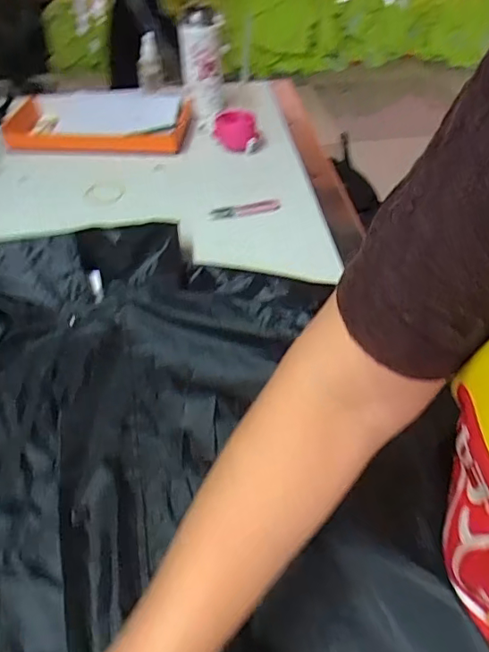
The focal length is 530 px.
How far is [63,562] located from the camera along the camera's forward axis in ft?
1.413

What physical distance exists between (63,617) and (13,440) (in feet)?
0.552

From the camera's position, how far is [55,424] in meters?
0.514

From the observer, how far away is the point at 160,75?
102.2 cm

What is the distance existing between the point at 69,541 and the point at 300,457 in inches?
9.87

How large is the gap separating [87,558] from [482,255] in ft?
1.233

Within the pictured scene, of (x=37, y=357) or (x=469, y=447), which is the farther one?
(x=37, y=357)

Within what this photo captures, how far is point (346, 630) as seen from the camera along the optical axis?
0.364 metres

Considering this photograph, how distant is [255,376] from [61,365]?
0.213 metres

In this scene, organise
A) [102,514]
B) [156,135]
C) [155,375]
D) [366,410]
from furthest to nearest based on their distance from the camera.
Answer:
[156,135], [155,375], [102,514], [366,410]

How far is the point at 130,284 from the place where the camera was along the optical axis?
62.0cm

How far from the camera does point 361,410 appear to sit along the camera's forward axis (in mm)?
301

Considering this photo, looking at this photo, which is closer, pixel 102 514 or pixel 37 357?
pixel 102 514

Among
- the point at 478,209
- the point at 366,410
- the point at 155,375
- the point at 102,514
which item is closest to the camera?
the point at 478,209

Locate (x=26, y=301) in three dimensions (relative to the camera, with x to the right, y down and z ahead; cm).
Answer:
(-24.8, -2.8, 60.1)

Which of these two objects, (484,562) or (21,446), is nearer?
(484,562)

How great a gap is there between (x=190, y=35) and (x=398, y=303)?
0.826 metres

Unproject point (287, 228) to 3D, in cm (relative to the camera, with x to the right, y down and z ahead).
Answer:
(8.2, -18.6, 99.4)

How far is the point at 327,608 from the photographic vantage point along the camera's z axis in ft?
1.229

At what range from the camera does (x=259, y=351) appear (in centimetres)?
54.1

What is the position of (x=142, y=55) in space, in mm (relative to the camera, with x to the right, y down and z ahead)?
(-193, -513, 973)

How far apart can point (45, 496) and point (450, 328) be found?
1.210 feet

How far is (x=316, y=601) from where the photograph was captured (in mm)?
379
